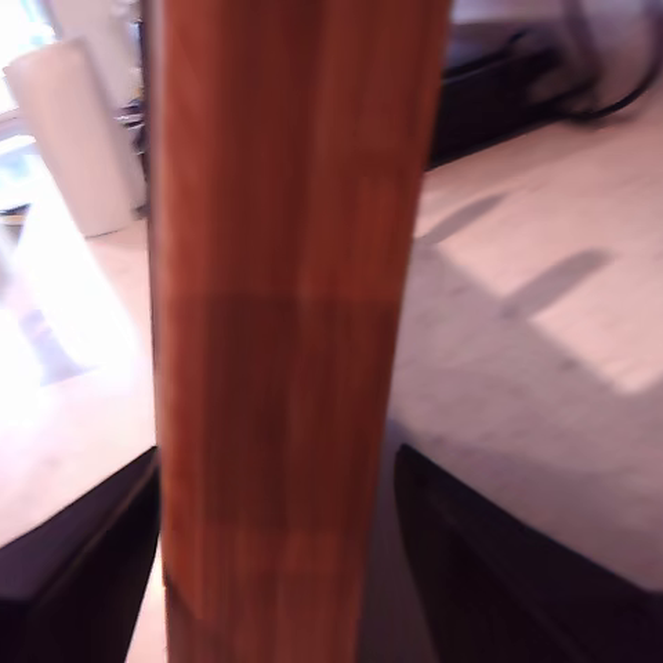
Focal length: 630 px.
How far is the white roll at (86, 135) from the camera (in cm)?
77.0
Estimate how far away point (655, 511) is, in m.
0.241
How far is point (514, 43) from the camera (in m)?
0.658
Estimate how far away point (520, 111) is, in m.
0.661
